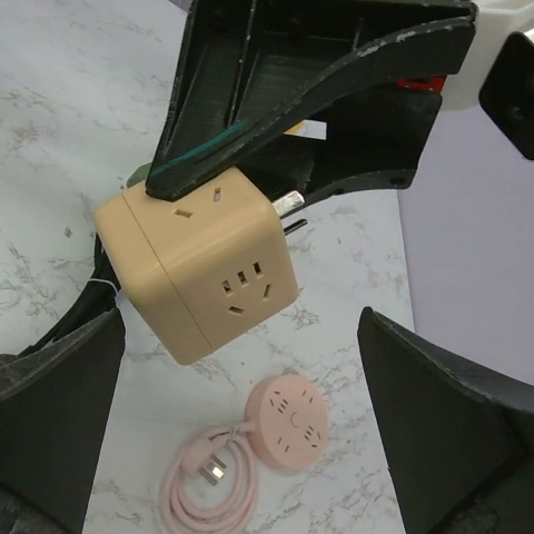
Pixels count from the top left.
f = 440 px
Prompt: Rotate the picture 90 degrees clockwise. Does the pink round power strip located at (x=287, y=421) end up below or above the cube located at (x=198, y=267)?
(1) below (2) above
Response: (1) below

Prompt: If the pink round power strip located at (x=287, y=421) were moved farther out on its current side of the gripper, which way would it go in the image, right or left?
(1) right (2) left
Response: (1) right

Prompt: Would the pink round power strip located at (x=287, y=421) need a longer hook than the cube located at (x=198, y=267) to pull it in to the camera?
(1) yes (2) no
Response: (1) yes

